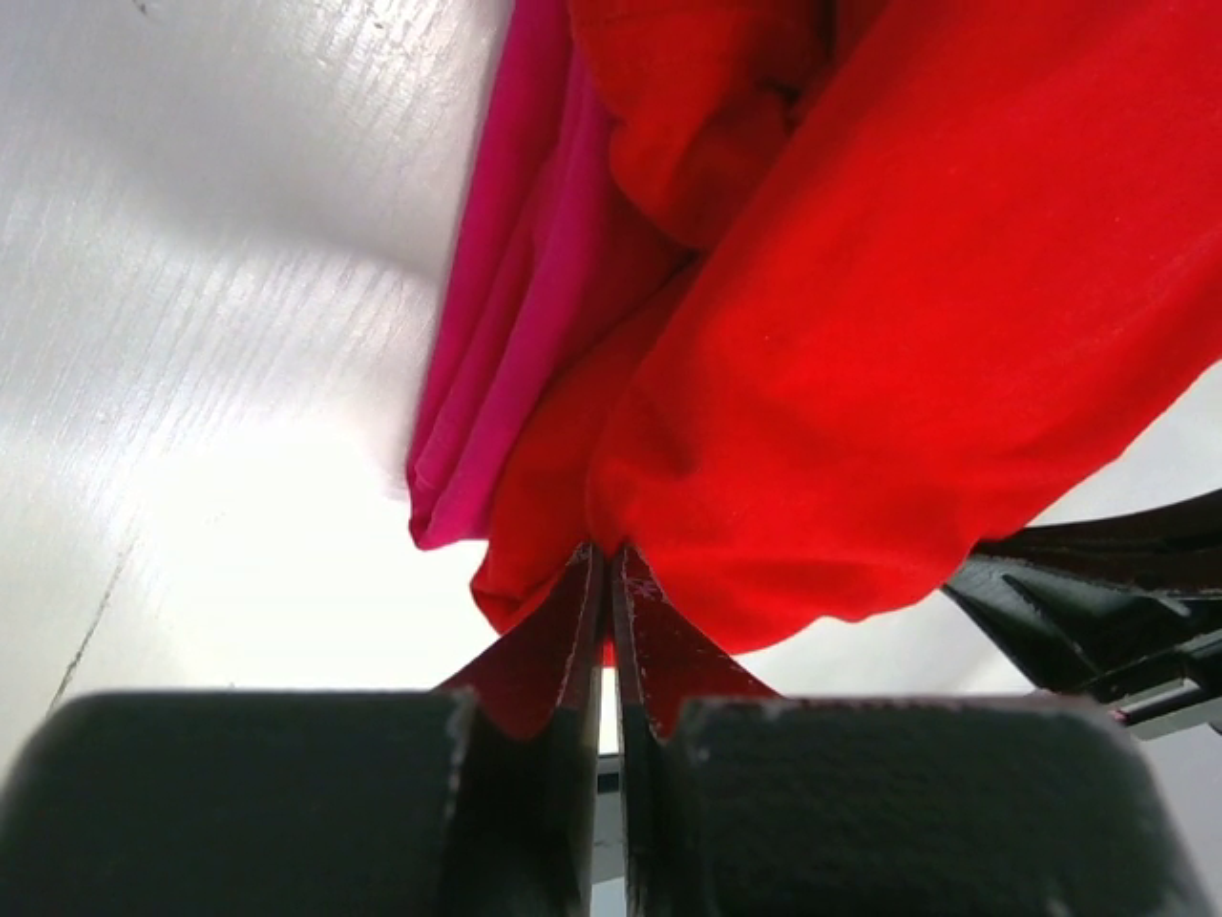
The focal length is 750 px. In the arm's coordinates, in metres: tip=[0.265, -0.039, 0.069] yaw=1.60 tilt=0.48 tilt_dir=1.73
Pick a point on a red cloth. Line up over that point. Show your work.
Red cloth: at (961, 291)
Spot straight below the gripper: (566, 490)
Error right in the image ≈ 0.074 m
Error up in the image ≈ 0.040 m
Image right, in the arm's axes = (cos(yaw), sin(yaw)) = (cos(1.60), sin(1.60)) = (-0.029, 1.000)
Image up, in the arm's axes = (-sin(yaw), cos(yaw)) = (-1.000, -0.029)
Move = error right × image right + error up × image up = 0.074 × (-0.029, 1.000) + 0.040 × (-1.000, -0.029) = (-0.042, 0.073) m
Target = tip + move = (0.265, -0.039) + (-0.042, 0.073) = (0.223, 0.034) m
Length of the move = √((-0.042)² + 0.073²) = 0.084 m
Lined up already (within 0.02 m)? 0.084 ≥ 0.02, so no
